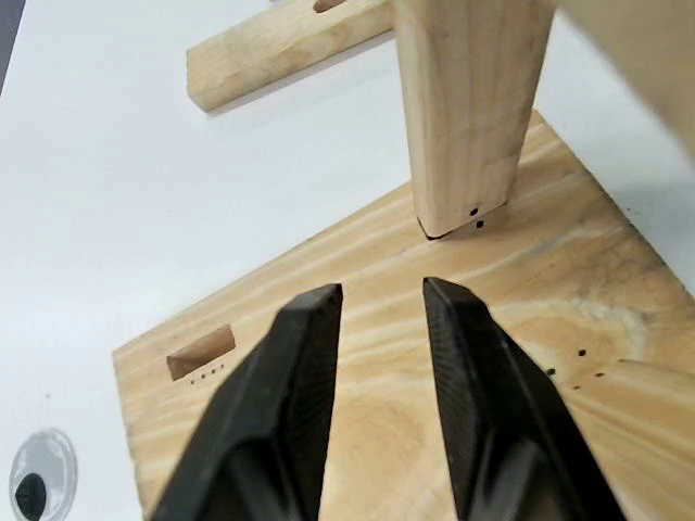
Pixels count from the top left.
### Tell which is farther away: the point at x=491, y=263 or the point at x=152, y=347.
the point at x=152, y=347

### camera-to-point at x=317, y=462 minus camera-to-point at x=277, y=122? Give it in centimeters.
-13.8 cm

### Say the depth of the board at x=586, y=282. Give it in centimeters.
11.7 cm

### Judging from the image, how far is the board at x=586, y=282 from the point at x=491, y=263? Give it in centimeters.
3.2 cm

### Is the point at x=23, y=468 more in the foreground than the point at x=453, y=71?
nope

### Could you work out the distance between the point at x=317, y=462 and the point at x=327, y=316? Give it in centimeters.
3.1 cm

